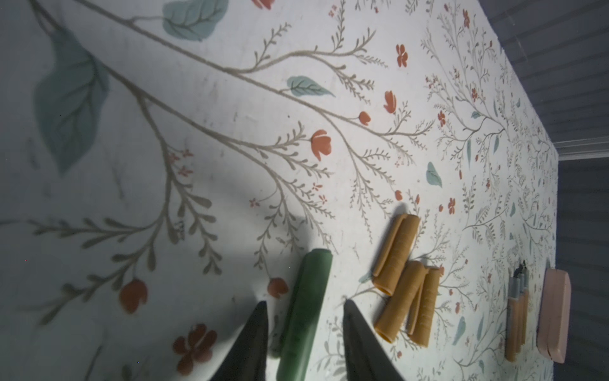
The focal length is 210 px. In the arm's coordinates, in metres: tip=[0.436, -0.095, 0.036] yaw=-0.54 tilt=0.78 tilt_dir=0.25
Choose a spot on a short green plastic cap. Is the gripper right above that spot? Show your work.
Short green plastic cap: at (312, 274)
Where the gripper would land: (304, 311)
Error right in the image ~ 0.006 m
Error up in the image ~ 0.013 m
Image right, in the arm's axes = (cos(yaw), sin(yaw)) = (cos(-0.54), sin(-0.54)) = (0.858, -0.514)
Image up, in the arm's axes = (-sin(yaw), cos(yaw)) = (0.514, 0.858)
Move = error right * image right + error up * image up = 0.006 * (0.858, -0.514) + 0.013 * (0.514, 0.858) = (0.012, 0.008) m
Target = tip + move = (0.436, -0.095) + (0.012, 0.008) = (0.448, -0.087) m
Length of the move = sqrt(0.012**2 + 0.008**2) = 0.014 m
Lined up (within 0.02 m)? 0.014 < 0.02, so yes
